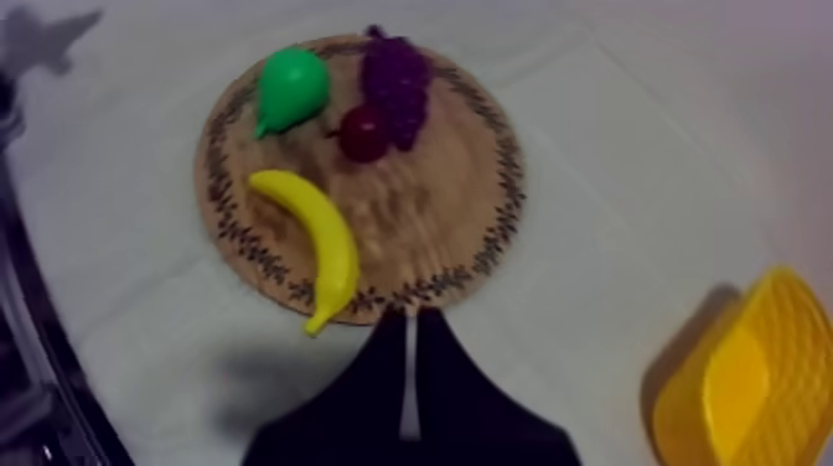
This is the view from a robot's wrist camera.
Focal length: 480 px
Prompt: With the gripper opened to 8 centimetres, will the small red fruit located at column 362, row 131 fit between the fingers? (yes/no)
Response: yes

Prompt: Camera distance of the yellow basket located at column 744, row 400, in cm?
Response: It's roughly 42.5 centimetres from the lens.

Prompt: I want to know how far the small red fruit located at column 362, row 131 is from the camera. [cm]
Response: Roughly 40.0 centimetres from the viewpoint.

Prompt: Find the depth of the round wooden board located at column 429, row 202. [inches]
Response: 16.8 inches.

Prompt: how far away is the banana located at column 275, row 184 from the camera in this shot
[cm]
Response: Around 37.7 centimetres.

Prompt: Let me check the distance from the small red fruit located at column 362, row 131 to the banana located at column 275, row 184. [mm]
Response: Close to 85 millimetres.

